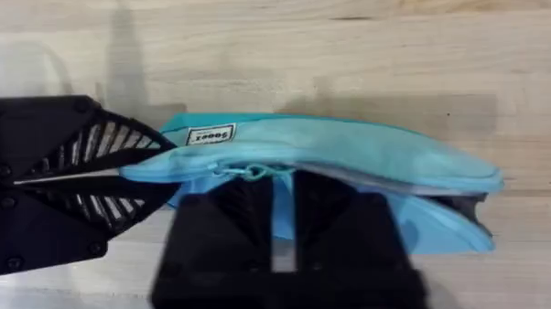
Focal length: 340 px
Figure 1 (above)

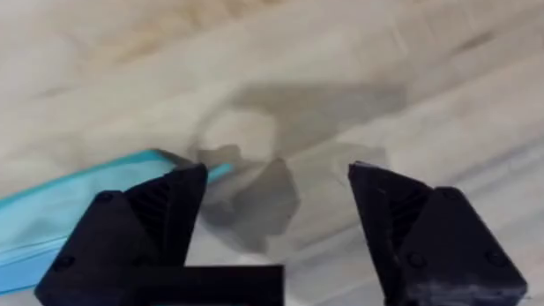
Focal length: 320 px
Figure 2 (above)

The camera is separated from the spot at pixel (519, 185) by 13 in.
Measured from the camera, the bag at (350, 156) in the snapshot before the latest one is 8 in away.
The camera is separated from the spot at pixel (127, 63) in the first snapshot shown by 11 in.
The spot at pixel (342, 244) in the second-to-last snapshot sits 5 in from the camera.
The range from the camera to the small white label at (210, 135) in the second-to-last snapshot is 9 in.
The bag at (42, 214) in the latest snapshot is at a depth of 9 in.
